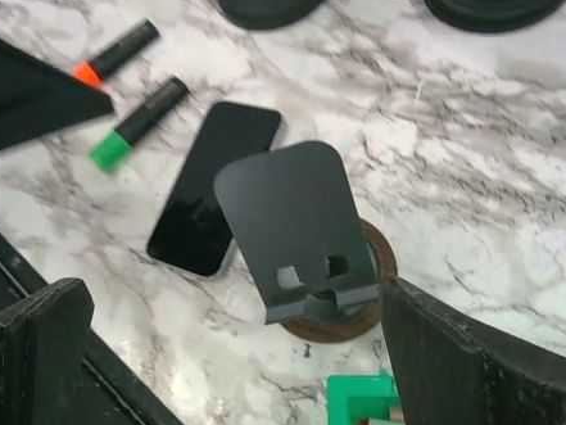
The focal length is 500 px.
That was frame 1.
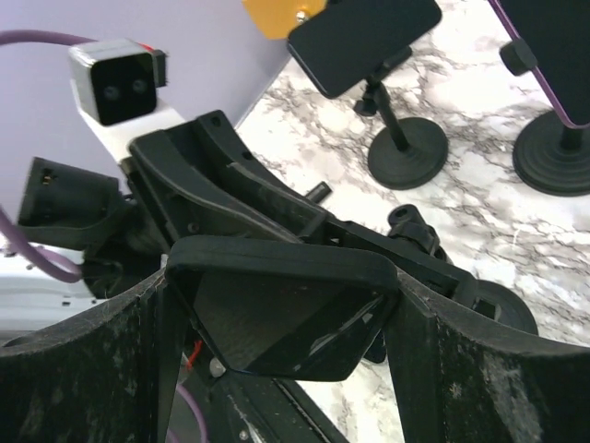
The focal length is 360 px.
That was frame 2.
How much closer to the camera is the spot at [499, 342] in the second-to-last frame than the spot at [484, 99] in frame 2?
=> 39.6 cm
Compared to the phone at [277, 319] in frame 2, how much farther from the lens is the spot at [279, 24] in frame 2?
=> 44.6 cm
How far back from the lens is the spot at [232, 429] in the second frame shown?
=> 48.7 cm
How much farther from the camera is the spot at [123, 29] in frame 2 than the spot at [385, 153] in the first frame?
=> 19.1 cm
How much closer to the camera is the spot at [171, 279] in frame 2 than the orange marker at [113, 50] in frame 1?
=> 36.5 cm
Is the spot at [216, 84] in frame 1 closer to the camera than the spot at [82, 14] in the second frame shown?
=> yes
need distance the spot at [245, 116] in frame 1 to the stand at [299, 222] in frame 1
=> 17.1 cm
